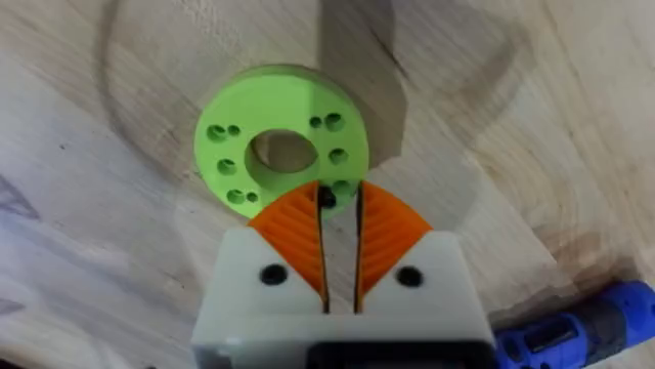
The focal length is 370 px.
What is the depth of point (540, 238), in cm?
25.2
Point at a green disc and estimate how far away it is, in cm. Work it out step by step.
Location: (278, 97)
Edges: (194, 142), (366, 140)
Span in pixels = sqrt((366 - 194)^2 + (142 - 140)^2) = 172 px
True span ≈ 8.5 cm
Distance = focal length * true span / span in pixels = 370 * 8.5 / 172 = 18.3 cm
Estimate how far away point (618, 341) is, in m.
0.260
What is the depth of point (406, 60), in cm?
18.3
